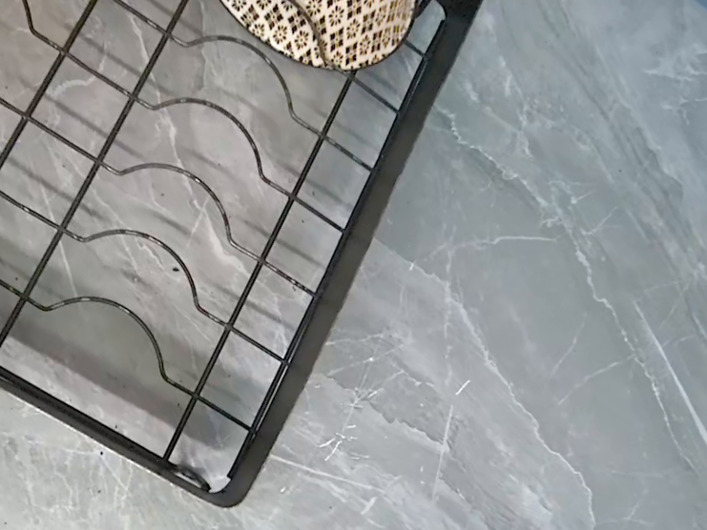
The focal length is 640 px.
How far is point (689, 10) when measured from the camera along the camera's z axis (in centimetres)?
47.8

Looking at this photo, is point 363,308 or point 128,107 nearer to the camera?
point 128,107

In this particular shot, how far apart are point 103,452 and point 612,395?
11.76 inches

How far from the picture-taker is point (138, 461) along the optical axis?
0.28 metres

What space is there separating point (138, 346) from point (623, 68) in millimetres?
345

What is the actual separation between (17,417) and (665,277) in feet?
1.28

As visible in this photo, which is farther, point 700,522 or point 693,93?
point 693,93

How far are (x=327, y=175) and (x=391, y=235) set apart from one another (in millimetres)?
51

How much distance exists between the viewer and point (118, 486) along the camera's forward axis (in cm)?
29.9

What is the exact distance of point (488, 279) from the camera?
391mm

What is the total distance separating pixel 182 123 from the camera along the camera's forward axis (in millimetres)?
331

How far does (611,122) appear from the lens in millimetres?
440

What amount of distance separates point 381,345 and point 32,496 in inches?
7.67

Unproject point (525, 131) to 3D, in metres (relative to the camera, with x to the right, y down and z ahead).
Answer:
(0.100, -0.073, 0.417)

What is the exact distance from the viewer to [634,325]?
0.42 m

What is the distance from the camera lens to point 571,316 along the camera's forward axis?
40.7 centimetres

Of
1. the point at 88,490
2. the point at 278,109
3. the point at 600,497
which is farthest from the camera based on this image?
the point at 600,497

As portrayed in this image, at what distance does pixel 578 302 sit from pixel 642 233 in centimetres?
6.4

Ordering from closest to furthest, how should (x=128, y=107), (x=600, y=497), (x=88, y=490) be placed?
(x=88, y=490)
(x=128, y=107)
(x=600, y=497)

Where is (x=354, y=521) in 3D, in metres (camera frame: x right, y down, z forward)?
(-0.001, 0.131, 0.338)

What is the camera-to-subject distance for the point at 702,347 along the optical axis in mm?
436

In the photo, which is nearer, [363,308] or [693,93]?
[363,308]

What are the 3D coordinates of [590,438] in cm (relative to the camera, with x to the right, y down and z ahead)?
(13.8, 9.9, 39.7)
